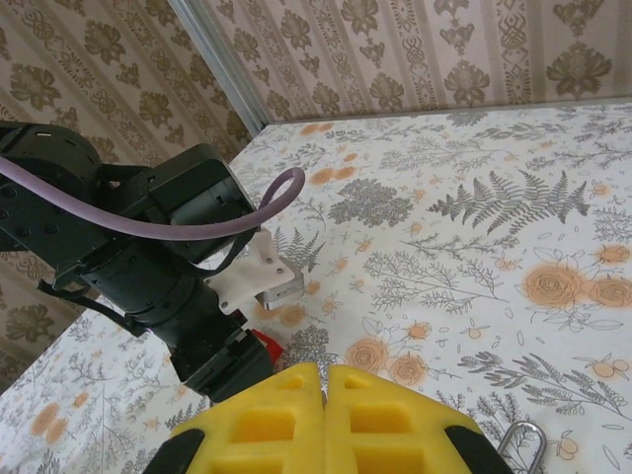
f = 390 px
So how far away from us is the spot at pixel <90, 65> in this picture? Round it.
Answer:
~66 centimeters.
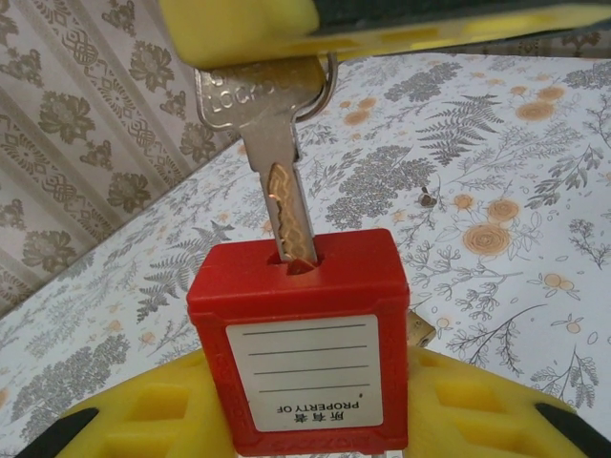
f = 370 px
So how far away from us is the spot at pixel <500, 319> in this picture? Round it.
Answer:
~29 centimeters.
